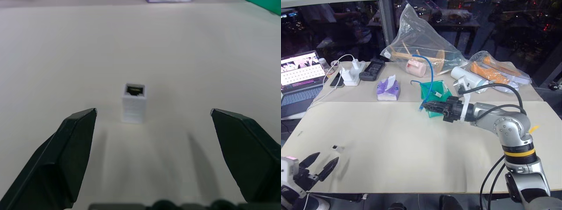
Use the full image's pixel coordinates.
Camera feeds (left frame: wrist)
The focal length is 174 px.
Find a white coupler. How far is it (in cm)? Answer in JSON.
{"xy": [133, 104], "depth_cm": 14.2}
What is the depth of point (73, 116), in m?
0.084
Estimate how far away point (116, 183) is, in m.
0.120
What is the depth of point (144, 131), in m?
0.149
